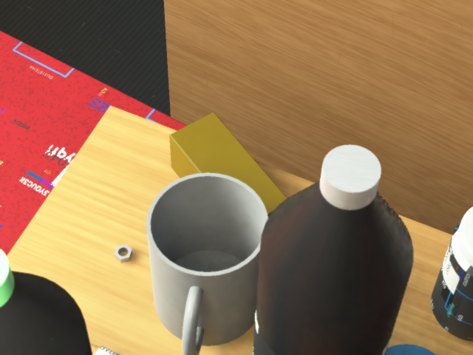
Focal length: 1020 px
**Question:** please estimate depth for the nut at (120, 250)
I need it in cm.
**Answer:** roughly 84.8 cm

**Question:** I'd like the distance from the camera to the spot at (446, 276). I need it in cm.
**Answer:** roughly 76.8 cm

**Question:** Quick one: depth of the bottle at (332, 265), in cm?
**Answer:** roughly 54.5 cm

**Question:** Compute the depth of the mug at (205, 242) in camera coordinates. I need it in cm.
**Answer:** roughly 83.8 cm

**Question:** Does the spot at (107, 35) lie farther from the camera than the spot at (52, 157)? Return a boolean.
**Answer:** true

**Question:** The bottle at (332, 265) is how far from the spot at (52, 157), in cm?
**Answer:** roughly 42.7 cm

